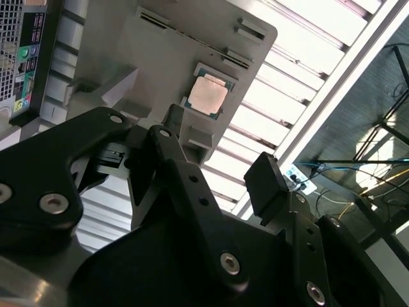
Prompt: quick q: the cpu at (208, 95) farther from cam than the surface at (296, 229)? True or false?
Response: true

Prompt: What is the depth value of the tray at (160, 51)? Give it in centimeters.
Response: 31.7 cm

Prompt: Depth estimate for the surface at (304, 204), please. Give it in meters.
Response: 0.119 m

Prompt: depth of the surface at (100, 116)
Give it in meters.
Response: 0.104 m

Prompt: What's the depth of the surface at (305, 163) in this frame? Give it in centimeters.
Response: 131.9 cm

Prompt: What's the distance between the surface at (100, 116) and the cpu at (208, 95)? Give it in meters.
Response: 0.236 m

